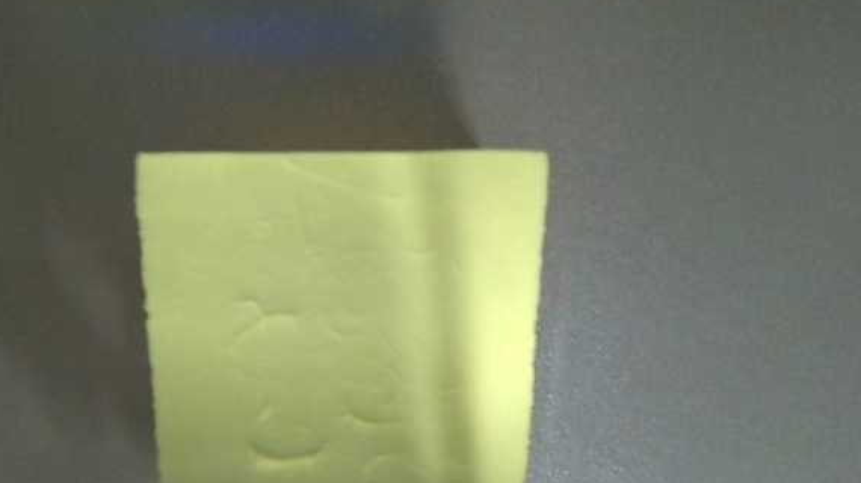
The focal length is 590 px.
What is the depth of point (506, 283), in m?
0.090
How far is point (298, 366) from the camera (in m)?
0.093
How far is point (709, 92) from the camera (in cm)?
13.8
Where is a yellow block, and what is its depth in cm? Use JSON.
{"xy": [342, 299], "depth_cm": 9.1}
